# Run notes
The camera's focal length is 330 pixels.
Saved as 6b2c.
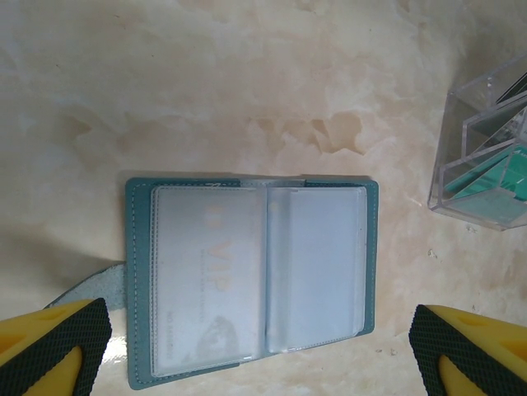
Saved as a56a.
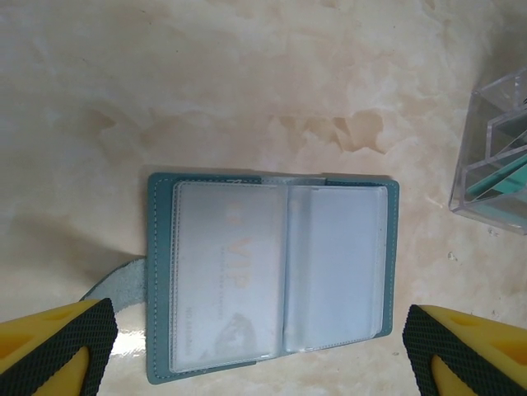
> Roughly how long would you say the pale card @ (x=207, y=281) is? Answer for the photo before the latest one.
The longest visible dimension of the pale card @ (x=207, y=281) is 93 millimeters.
